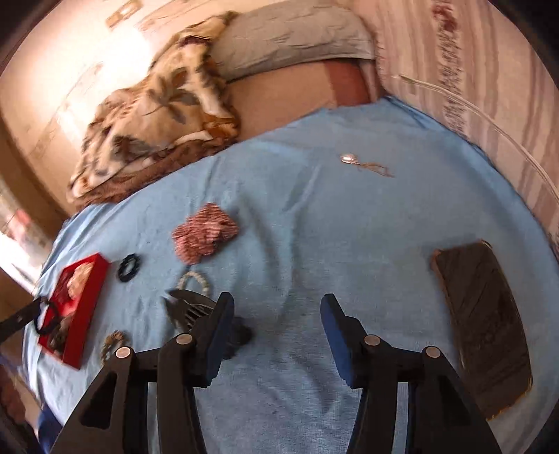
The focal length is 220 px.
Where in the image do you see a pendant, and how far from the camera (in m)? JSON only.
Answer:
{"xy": [366, 166], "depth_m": 0.278}

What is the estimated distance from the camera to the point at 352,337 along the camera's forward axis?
0.245 ft

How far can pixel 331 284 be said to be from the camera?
18.3 cm

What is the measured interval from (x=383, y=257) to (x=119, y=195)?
2.373 feet

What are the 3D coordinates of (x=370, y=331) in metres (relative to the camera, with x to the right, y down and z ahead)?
(0.072, 0.080, 0.142)

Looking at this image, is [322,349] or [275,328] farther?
[275,328]

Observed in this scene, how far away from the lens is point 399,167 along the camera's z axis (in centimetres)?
25.7

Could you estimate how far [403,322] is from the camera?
137mm

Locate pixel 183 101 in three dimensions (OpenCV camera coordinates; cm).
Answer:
(-22.5, -30.5, 41.4)

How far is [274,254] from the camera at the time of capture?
8.95 inches

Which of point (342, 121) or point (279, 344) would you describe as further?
point (342, 121)

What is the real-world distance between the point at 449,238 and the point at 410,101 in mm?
333

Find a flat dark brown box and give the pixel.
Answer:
[485,315]

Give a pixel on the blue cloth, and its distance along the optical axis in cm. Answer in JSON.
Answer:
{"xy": [314, 217], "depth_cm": 24.5}

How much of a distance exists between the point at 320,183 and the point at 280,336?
0.653ft

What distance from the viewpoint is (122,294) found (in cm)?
26.5

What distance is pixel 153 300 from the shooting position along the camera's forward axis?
238mm

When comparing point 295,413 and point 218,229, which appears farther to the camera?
point 218,229

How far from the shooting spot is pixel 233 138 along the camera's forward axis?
19.72 inches

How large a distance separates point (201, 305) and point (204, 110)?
456 mm
